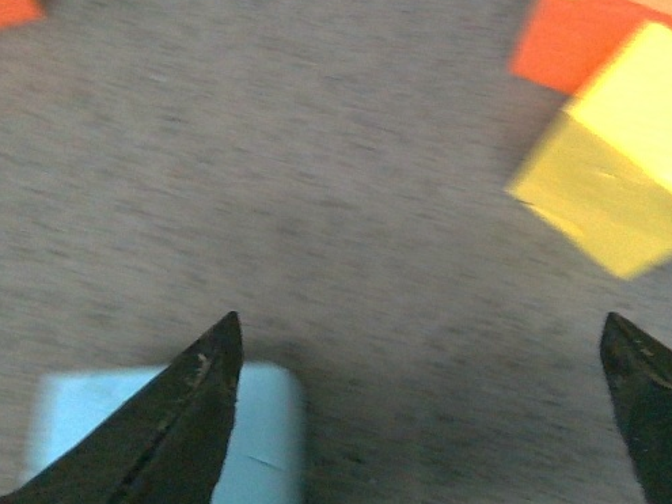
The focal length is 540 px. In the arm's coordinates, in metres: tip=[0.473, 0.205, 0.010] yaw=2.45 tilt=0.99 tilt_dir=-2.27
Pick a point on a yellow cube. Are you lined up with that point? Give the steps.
Yellow cube: at (652, 152)
Going straight down, the gripper lands at: (382, 396)
Offset right in the image: about 0.074 m
Offset up in the image: about 0.060 m
Image right, in the arm's axes = (cos(yaw), sin(yaw)) = (cos(2.45), sin(2.45)) = (-0.770, 0.638)
Image up, in the arm's axes = (-sin(yaw), cos(yaw)) = (-0.638, -0.770)
Move = offset right * image right + offset up * image up = 0.074 * (-0.770, 0.638) + 0.060 * (-0.638, -0.770) = (-0.095, 0.001) m
New position = tip + move = (0.473, 0.205) + (-0.095, 0.001) = (0.378, 0.206) m
Distance to move = sqrt((-0.095)^2 + 0.001^2) = 0.095 m
Lined up (within 0.02 m)? 0.095 >= 0.02, so no
